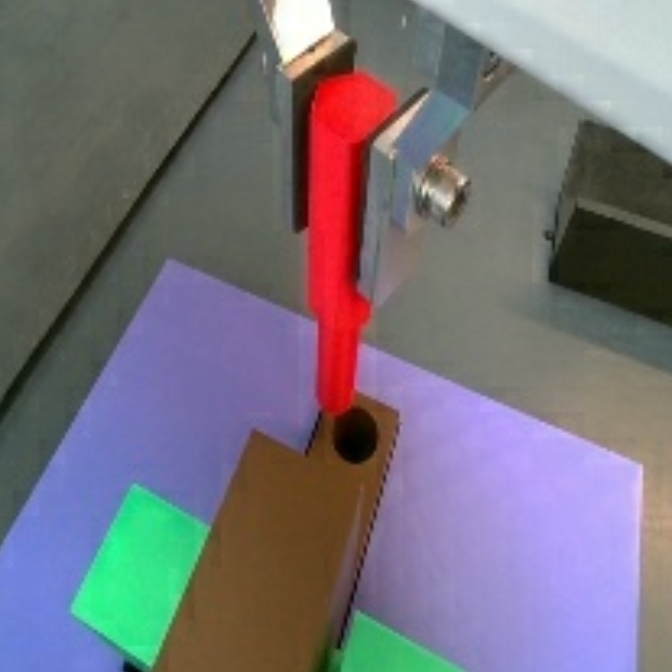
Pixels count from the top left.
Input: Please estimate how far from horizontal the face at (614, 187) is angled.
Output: 51 deg
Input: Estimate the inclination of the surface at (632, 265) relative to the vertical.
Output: 1 deg
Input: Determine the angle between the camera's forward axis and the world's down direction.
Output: 37 deg
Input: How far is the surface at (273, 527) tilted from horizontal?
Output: 2 deg
